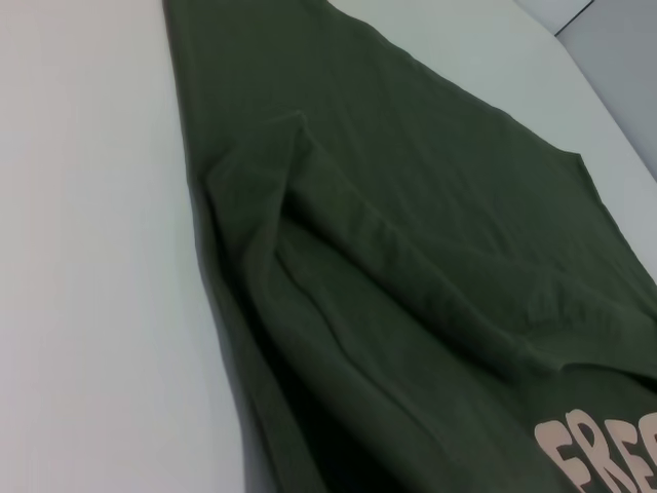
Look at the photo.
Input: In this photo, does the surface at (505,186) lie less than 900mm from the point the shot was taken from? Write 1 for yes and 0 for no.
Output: 1
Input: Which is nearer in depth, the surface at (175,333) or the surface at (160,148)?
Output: The surface at (175,333).
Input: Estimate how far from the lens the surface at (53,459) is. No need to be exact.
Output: 162mm.
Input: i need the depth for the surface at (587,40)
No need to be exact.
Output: 1114mm.
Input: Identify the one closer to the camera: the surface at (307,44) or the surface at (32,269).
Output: The surface at (32,269).
